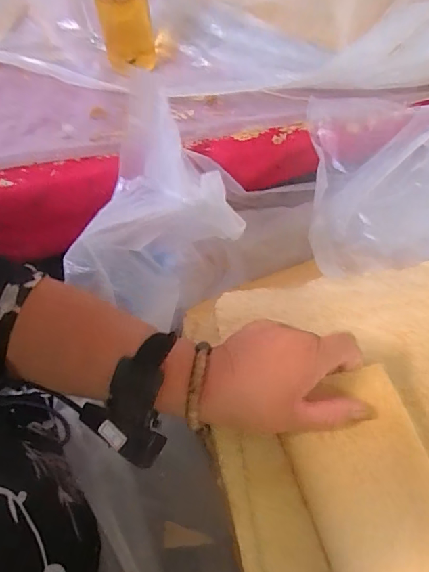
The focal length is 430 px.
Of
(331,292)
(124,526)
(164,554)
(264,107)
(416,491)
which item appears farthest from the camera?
(264,107)

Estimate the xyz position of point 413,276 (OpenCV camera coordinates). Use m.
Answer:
(0.225, -0.008, 0.493)

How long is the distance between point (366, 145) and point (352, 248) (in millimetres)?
169

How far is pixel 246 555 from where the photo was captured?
306 mm

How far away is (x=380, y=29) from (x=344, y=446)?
0.577 metres

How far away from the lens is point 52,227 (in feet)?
2.062

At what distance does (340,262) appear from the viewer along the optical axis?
565 millimetres

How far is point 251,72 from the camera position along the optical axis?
2.289 ft

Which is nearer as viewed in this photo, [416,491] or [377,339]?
[416,491]

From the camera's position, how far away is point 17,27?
79.5 cm

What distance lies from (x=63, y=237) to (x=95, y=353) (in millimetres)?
348

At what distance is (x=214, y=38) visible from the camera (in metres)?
0.749

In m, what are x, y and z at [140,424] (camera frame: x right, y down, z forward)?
(-0.059, 0.111, 0.333)

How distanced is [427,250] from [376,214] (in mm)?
88

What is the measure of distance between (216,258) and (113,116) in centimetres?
26.2

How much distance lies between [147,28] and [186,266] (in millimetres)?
373

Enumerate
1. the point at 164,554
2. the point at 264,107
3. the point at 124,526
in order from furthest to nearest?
1. the point at 264,107
2. the point at 164,554
3. the point at 124,526

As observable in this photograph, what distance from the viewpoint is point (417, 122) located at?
2.009 ft

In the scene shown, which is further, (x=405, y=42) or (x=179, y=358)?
(x=405, y=42)

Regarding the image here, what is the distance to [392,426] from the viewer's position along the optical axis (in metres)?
0.322

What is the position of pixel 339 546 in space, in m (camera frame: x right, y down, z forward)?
(0.087, 0.182, 0.279)

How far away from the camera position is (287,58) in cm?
72.8

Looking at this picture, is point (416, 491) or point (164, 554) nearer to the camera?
point (416, 491)
